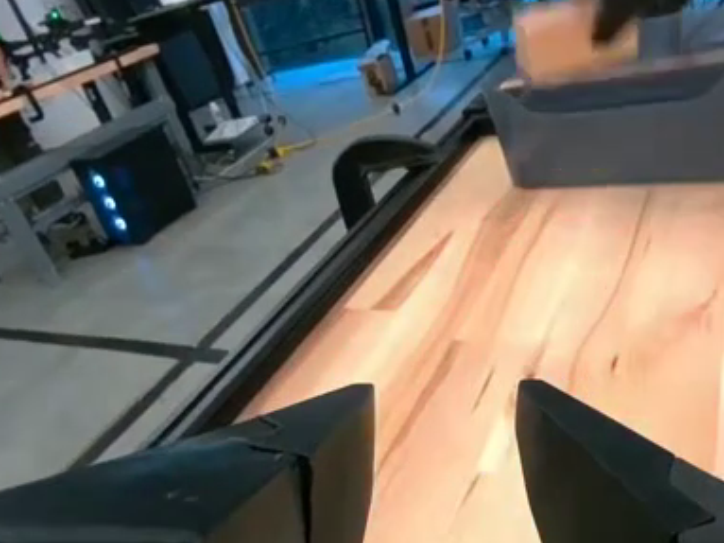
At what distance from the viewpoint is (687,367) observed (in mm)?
267

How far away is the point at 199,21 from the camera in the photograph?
406.4cm

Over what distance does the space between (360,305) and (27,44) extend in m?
3.839

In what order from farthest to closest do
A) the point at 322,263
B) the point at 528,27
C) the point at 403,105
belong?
the point at 403,105
the point at 322,263
the point at 528,27

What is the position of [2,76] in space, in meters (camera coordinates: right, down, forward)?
(-1.876, -1.015, 3.311)

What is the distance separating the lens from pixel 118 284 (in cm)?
295.1

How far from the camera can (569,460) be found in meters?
0.078

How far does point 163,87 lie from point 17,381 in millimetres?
2125

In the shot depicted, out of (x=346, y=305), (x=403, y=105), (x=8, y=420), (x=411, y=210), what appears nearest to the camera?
(x=346, y=305)

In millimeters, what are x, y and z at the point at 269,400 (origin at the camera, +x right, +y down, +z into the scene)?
(-51, 72, 340)

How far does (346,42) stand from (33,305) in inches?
116.43

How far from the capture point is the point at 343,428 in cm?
8.4

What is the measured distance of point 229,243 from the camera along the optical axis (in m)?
3.016

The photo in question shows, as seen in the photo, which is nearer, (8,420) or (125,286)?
(8,420)

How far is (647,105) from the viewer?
1.335ft

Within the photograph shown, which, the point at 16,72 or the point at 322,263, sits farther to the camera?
the point at 16,72

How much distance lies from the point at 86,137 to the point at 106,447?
86.77 inches

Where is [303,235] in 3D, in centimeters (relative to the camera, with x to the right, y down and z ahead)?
(-26.3, -16.0, 281.2)

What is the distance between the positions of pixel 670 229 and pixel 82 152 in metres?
3.490

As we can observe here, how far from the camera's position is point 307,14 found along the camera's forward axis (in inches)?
184.93

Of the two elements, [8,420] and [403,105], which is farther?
[403,105]

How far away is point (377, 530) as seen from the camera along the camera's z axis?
24.1 centimetres
